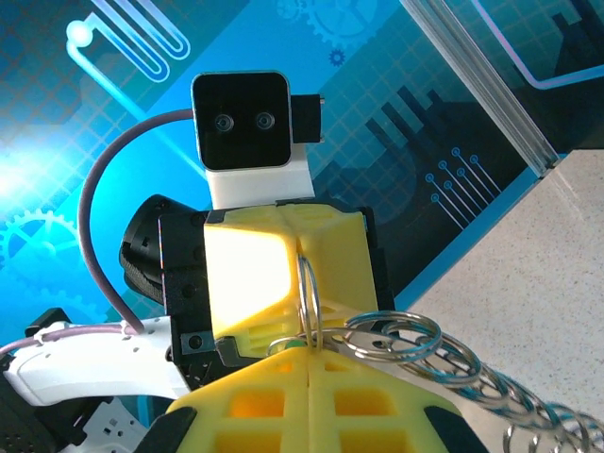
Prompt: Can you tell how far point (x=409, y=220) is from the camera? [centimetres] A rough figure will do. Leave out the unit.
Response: 76

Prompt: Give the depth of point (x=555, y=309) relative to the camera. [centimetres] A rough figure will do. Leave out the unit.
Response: 48

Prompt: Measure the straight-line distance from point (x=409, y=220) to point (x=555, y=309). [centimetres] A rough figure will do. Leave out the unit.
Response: 33

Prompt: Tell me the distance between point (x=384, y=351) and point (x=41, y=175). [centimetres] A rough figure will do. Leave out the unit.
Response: 76

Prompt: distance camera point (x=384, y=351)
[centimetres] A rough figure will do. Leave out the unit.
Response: 9

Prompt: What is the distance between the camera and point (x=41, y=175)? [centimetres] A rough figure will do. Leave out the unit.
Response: 65

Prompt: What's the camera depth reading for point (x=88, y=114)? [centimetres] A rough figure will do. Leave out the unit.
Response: 64

